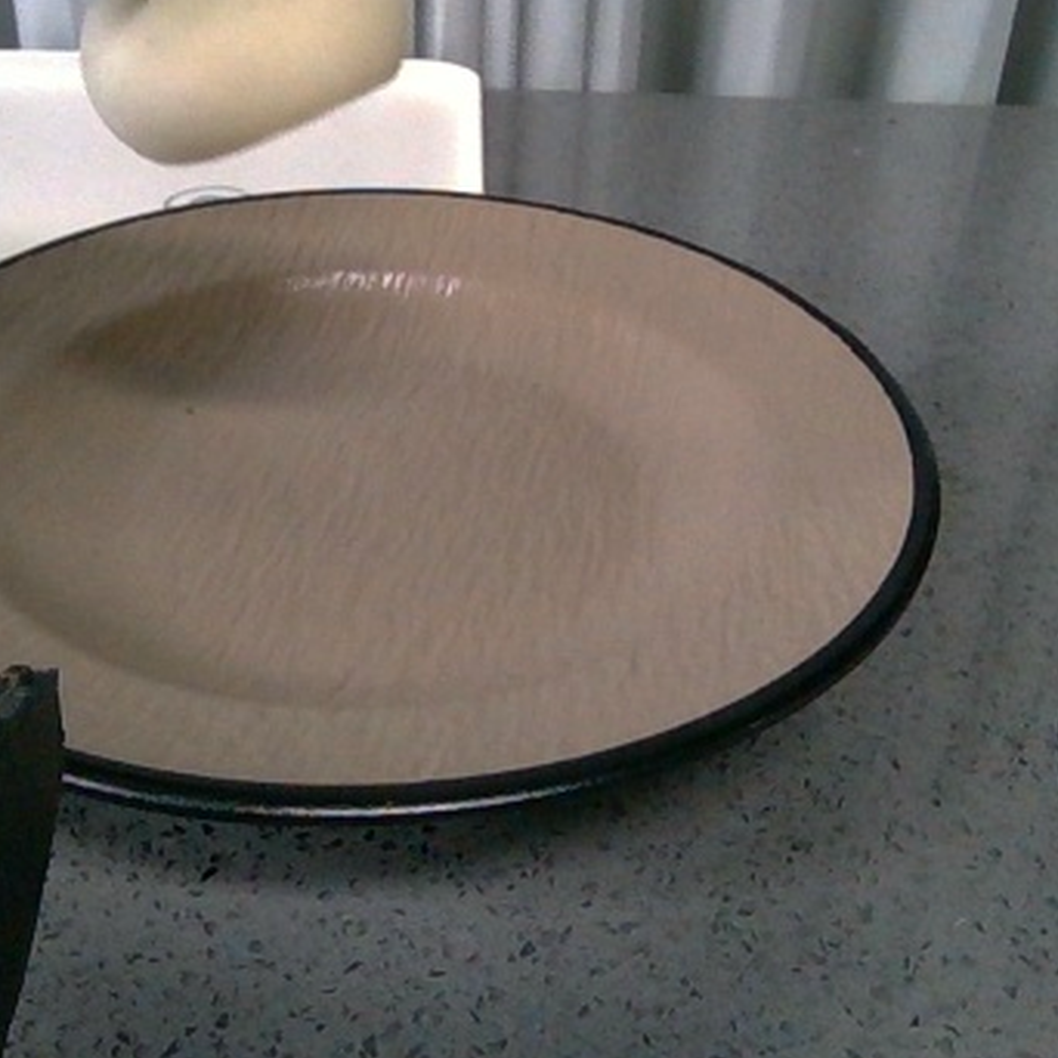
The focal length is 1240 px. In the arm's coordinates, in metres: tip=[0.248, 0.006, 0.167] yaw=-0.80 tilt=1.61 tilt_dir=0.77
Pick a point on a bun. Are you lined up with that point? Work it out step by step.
Bun: pixel (252, 35)
Going straight down, the gripper lands: below the image
Error right in the image ≈ -0.042 m
Error up in the image ≈ 0.156 m
Image right, in the arm's axes = (cos(yaw), sin(yaw)) = (cos(-0.80), sin(-0.80)) = (0.697, -0.717)
Image up, in the arm's axes = (-sin(yaw), cos(yaw)) = (0.717, 0.697)
Move = error right × image right + error up × image up = -0.042 × (0.697, -0.717) + 0.156 × (0.717, 0.697) = (0.083, 0.139) m
Target = tip + move = (0.248, 0.006) + (0.083, 0.139) = (0.331, 0.145) m
Length of the move = √(0.083² + 0.139²) = 0.162 m
Lined up (within 0.02 m)? 0.162 ≥ 0.02, so no
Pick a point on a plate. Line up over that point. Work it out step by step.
Plate: pixel (375, 511)
Going straight down, the gripper lands: below the image
Error right in the image ≈ -0.022 m
Error up in the image ≈ 0.150 m
Image right, in the arm's axes = (cos(yaw), sin(yaw)) = (cos(-0.80), sin(-0.80)) = (0.697, -0.717)
Image up, in the arm's axes = (-sin(yaw), cos(yaw)) = (0.717, 0.697)
Move = error right × image right + error up × image up = -0.022 × (0.697, -0.717) + 0.150 × (0.717, 0.697) = (0.092, 0.120) m
Target = tip + move = (0.248, 0.006) + (0.092, 0.120) = (0.340, 0.126) m
Length of the move = √(0.092² + 0.120²) = 0.151 m
Lined up before moving (within 0.02 m)? 0.151 ≥ 0.02, so no
